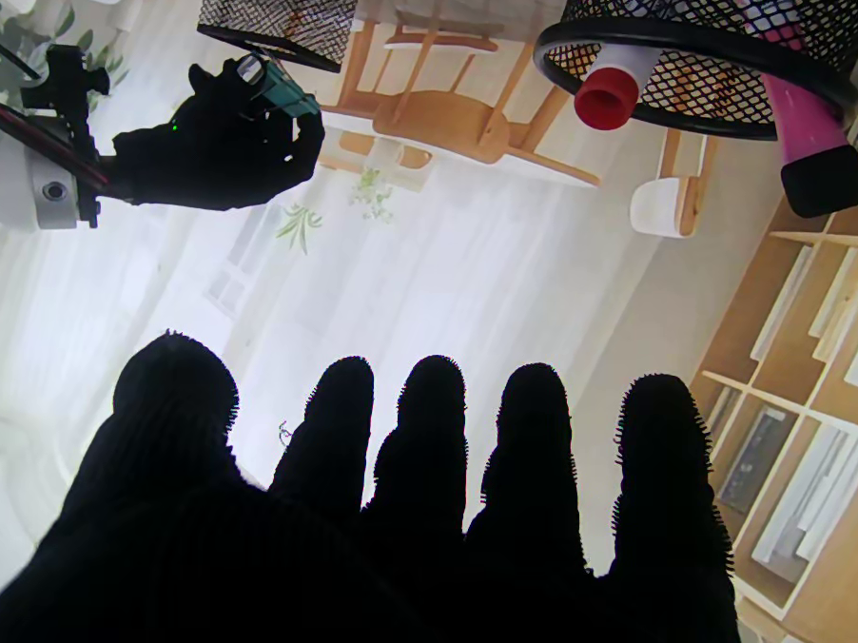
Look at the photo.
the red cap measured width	1.4 cm
